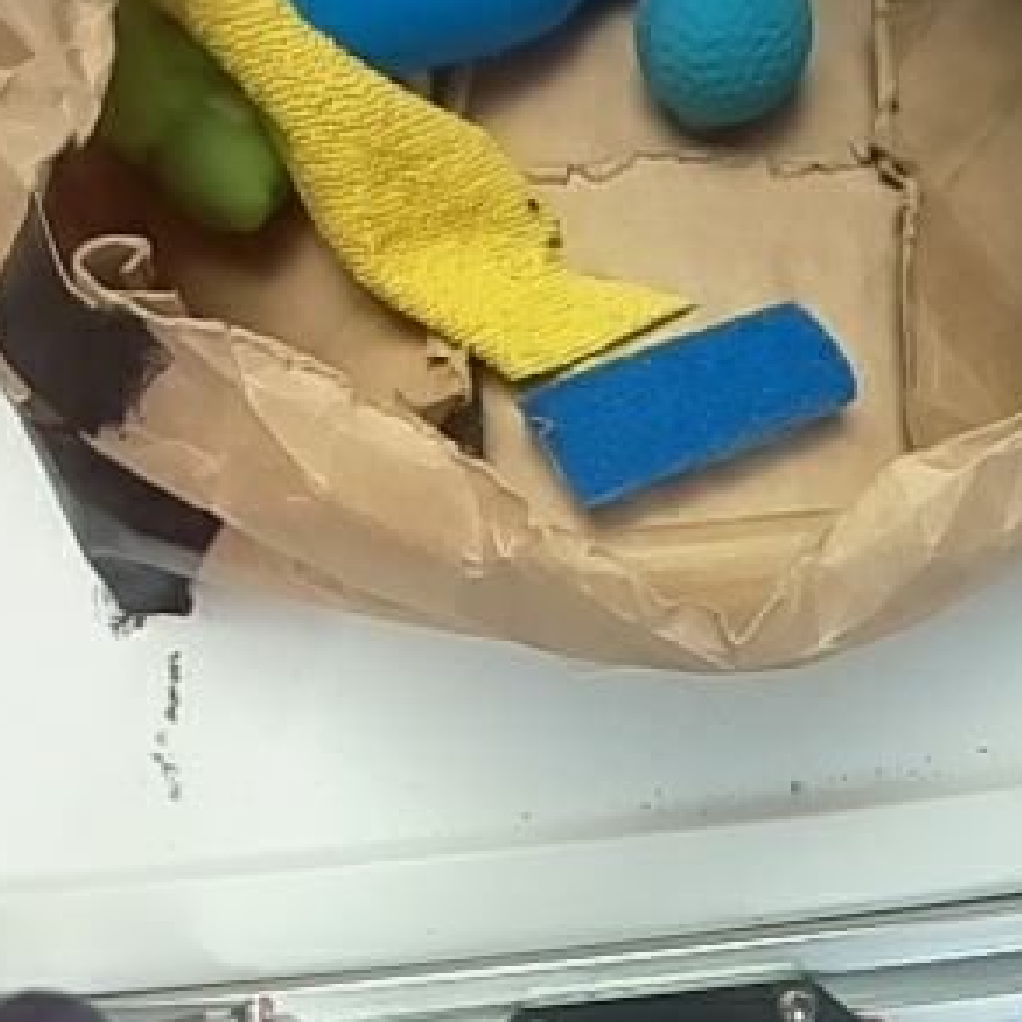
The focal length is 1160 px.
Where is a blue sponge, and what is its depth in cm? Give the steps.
Pixel: (652, 414)
Edge pixels: (551, 453), (836, 346)
Size in the image = √((836 − 551)² + (453 − 346)²) = 304 px
Actual size ≈ 6.9 cm
Distance from the camera = focal length × actual size ÷ size in the image = 1160 × 6.9 ÷ 304 = 26.3 cm
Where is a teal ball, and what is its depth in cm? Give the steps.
Pixel: (722, 26)
Edge pixels: (638, 35), (810, 35)
Size in the image = 810 − 638 = 172 px
Actual size ≈ 3.9 cm
Distance from the camera = focal length × actual size ÷ size in the image = 1160 × 3.9 ÷ 172 = 26.3 cm
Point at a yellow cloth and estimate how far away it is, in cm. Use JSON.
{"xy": [411, 187], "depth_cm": 25.6}
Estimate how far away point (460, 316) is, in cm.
26.4
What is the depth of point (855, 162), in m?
0.282
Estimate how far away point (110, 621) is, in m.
0.287
